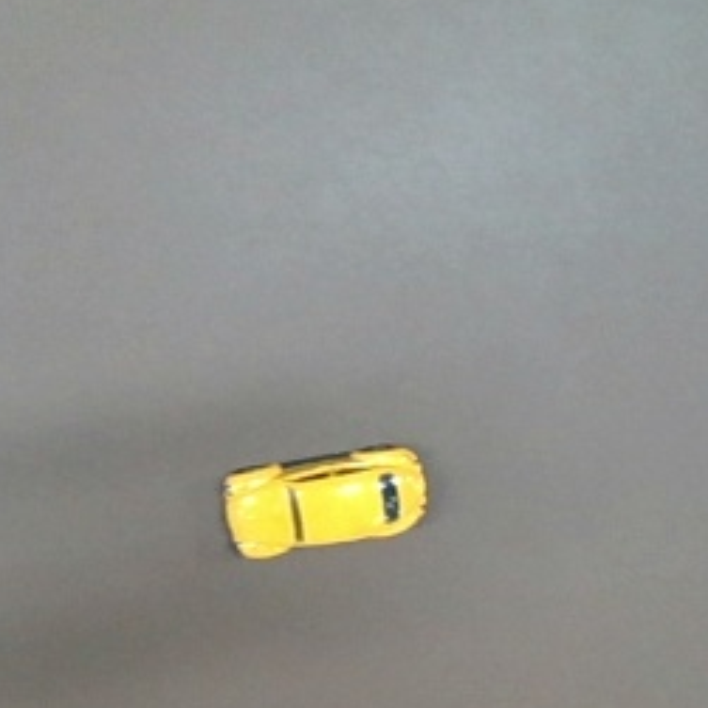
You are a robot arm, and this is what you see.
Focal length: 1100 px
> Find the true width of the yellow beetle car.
Around 4.5 cm
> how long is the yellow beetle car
Around 10.8 cm
